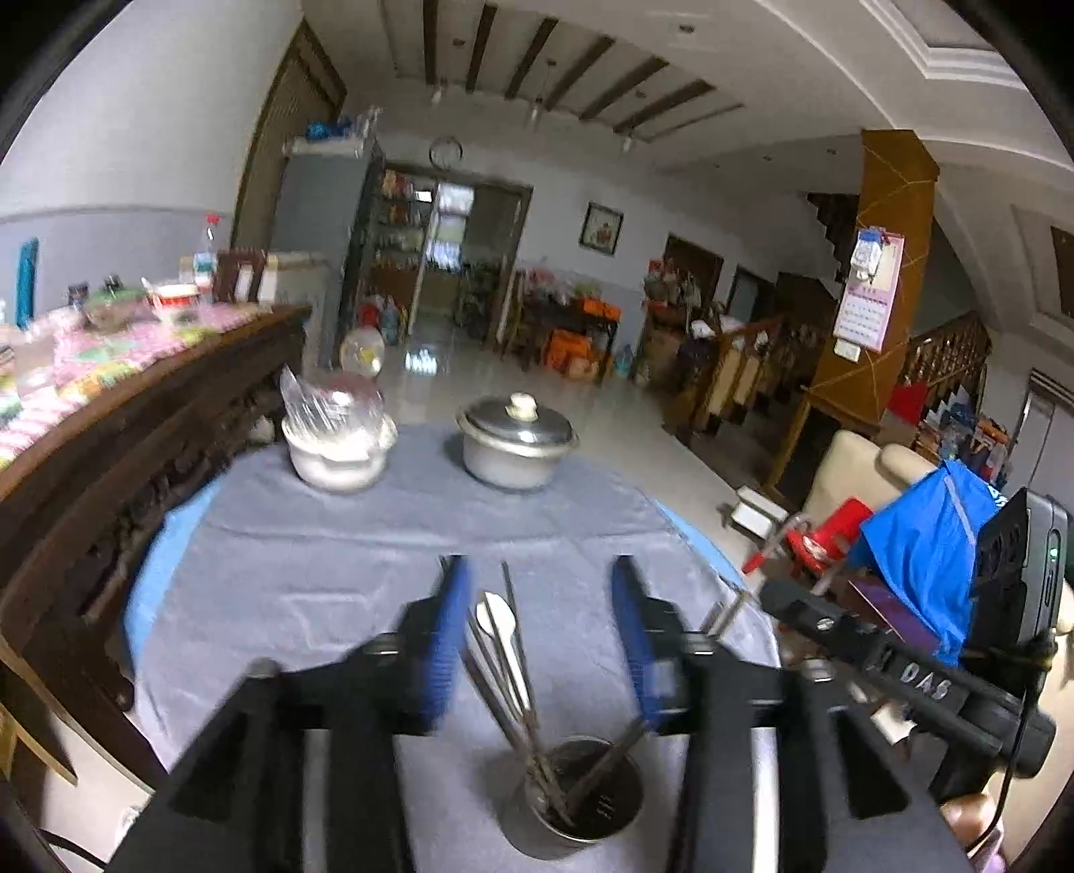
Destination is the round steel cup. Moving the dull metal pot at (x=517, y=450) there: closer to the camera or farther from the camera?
Closer
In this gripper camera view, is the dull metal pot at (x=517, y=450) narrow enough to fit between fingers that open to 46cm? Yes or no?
Yes
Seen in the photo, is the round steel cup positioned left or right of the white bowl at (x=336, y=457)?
Right
